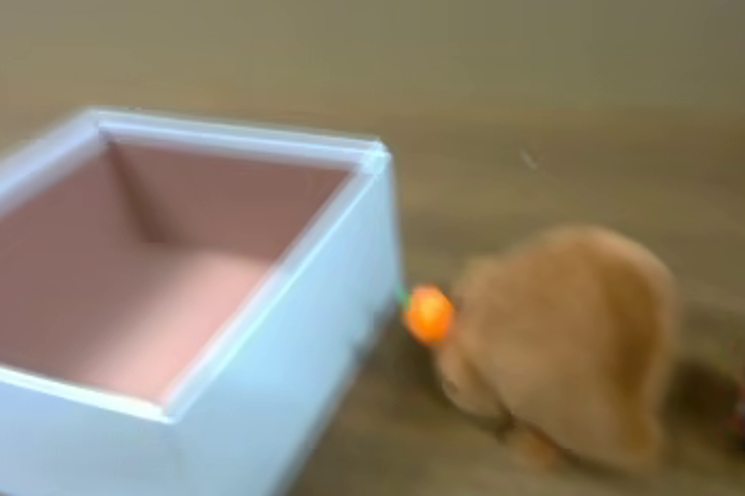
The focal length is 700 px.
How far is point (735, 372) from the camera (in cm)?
34.4
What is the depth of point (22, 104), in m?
0.664
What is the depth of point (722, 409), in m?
0.327
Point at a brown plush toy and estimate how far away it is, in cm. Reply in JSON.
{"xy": [554, 348], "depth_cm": 27.4}
